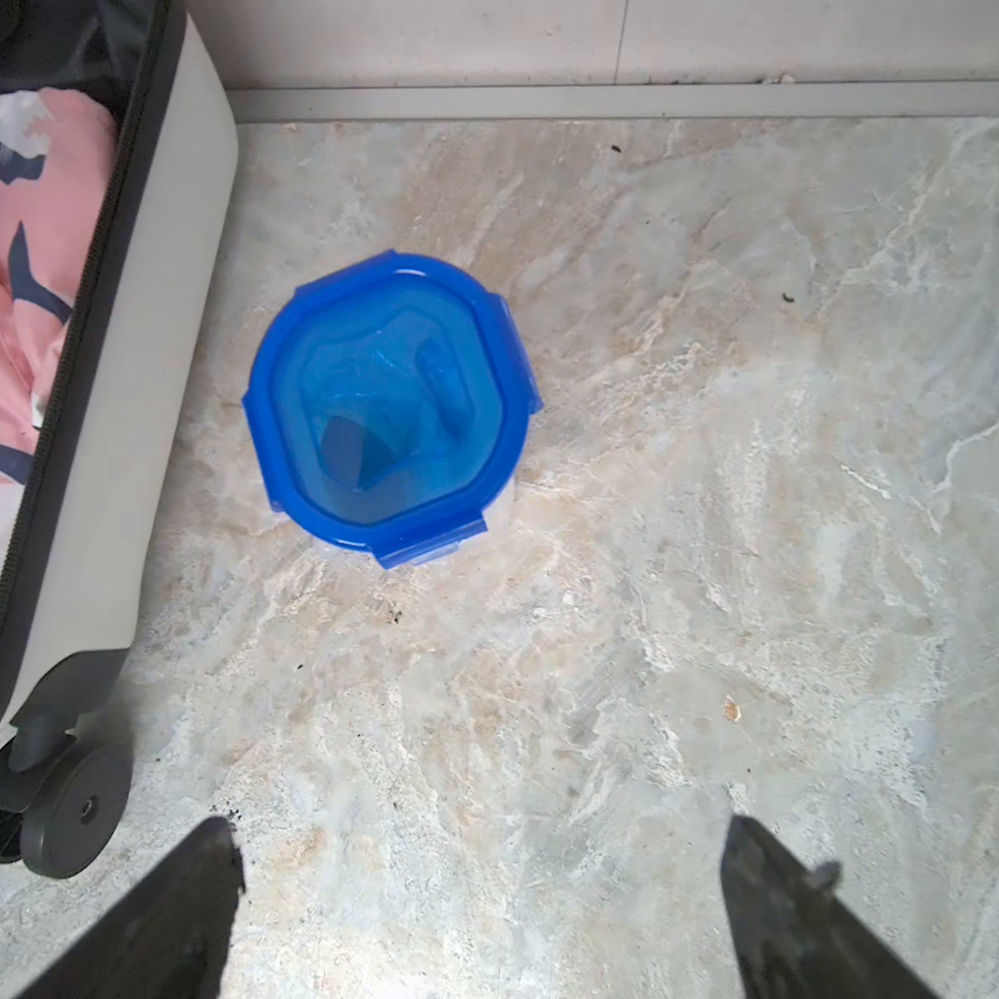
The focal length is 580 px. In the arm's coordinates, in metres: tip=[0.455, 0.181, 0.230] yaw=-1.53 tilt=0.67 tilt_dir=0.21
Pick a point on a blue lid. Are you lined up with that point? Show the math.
Blue lid: pixel (389, 403)
Where the gripper would land if lowered vertically: (512, 705)
Gap right in the image ≈ -0.033 m
Gap up in the image ≈ 0.101 m
Image right, in the arm's axes = (cos(yaw), sin(yaw)) = (cos(-1.53), sin(-1.53)) = (0.041, -0.999)
Image up, in the arm's axes = (-sin(yaw), cos(yaw)) = (0.999, 0.041)
Move = gap right × image right + gap up × image up = -0.033 × (0.041, -0.999) + 0.101 × (0.999, 0.041) = (0.100, 0.037) m
Target = tip + move = (0.455, 0.181) + (0.100, 0.037) = (0.555, 0.218) m
Length of the move = √(0.100² + 0.037²) = 0.107 m
Lined up (within 0.02 m)? 0.107 ≥ 0.02, so no
